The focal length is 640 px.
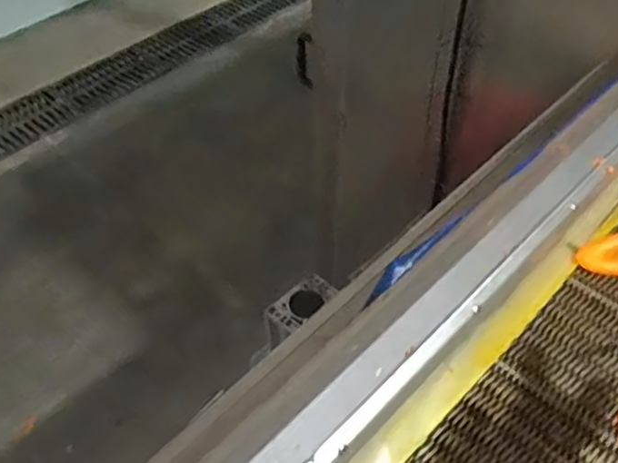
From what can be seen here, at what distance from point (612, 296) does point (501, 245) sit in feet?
0.344

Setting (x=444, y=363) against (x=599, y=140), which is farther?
(x=599, y=140)

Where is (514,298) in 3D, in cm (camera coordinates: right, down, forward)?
(17.1, 5.6, 53.3)

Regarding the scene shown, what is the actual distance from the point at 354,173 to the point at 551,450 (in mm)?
1032

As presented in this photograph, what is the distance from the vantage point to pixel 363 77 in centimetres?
129.9

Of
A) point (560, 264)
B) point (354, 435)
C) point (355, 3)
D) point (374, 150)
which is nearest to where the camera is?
point (354, 435)

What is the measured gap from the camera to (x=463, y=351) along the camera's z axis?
1.636 ft

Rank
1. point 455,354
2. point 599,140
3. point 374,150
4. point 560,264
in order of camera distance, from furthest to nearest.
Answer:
point 374,150, point 599,140, point 560,264, point 455,354

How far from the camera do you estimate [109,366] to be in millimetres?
2601

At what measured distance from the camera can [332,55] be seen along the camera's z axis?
132.5 centimetres

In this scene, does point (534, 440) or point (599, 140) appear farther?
point (599, 140)

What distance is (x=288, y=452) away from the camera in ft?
1.386

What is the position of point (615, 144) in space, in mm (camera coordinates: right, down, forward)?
(309, -87, 645)

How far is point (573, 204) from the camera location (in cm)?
59.3

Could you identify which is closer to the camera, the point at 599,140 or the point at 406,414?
the point at 406,414

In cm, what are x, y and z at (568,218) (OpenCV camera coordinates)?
(23.8, -1.2, 58.8)

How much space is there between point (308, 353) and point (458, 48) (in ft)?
2.372

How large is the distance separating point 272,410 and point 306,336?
0.072 metres

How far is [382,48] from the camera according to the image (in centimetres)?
125.3

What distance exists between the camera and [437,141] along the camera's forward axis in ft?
3.824

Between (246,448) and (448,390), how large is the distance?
160mm

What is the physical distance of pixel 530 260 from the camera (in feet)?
1.817

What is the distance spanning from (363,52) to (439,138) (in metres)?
0.253
